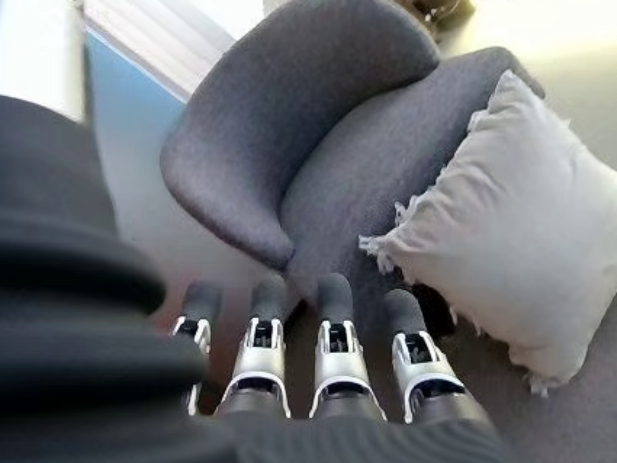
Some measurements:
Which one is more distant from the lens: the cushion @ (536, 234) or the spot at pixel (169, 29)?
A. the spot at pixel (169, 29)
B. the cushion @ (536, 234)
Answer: A
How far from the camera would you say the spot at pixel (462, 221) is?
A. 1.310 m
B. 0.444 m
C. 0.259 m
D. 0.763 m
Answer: D
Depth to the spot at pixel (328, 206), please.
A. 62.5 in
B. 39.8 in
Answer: B
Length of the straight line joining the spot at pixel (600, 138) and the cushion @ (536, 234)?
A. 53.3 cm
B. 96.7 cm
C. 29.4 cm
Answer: A
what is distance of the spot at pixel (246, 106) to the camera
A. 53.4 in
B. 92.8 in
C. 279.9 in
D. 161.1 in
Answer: A
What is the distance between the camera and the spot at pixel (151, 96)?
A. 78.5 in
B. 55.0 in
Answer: B
